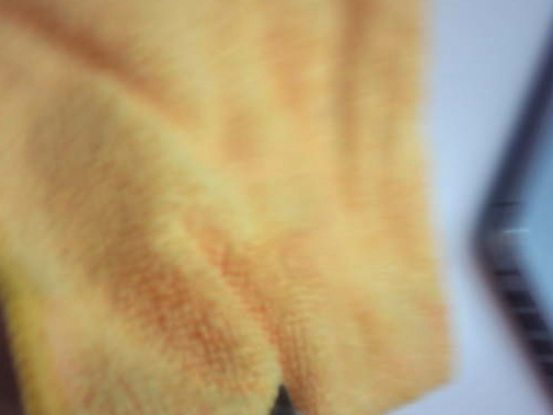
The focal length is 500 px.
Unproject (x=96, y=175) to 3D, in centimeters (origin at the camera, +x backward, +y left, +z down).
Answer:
(-11.2, 3.9, -0.7)

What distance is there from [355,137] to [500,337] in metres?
0.14

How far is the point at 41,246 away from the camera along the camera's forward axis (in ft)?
0.34

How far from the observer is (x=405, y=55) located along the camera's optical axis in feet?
0.70

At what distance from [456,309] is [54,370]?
17.7 cm

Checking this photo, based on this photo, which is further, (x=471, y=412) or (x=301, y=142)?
(x=471, y=412)

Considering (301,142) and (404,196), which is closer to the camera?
(301,142)

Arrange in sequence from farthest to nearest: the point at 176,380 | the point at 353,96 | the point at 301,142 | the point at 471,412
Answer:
the point at 471,412, the point at 353,96, the point at 301,142, the point at 176,380

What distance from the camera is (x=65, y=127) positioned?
0.368 ft

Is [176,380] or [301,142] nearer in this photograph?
[176,380]

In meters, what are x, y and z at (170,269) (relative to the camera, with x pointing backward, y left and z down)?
(-0.113, 0.024, 0.014)

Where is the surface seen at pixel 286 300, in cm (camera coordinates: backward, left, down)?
(-14.2, -0.3, 2.7)

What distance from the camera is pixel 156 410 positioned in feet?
0.33

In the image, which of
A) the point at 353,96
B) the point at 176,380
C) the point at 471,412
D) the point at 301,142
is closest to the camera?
the point at 176,380

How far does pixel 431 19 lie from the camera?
0.23 m

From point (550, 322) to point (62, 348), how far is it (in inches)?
9.79

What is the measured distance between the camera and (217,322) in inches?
4.51

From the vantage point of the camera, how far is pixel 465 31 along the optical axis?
25.8 centimetres

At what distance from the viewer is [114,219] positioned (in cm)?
11.2

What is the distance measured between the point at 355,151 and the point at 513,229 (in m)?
0.11

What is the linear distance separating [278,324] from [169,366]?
0.04 meters

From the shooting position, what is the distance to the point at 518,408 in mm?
258

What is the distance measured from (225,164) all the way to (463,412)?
0.16 metres
